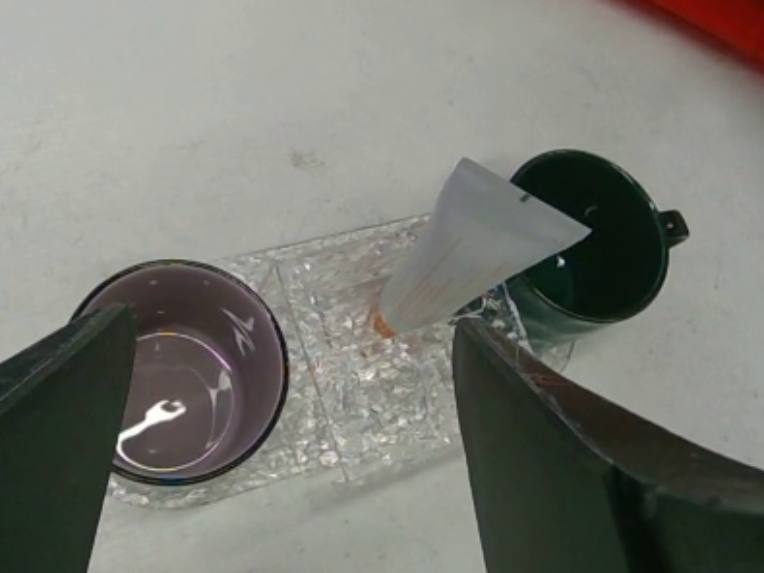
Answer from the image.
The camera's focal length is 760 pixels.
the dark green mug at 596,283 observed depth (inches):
16.3
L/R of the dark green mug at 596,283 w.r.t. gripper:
right
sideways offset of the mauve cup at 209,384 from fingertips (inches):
1.9 left
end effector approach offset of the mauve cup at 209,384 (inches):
3.9
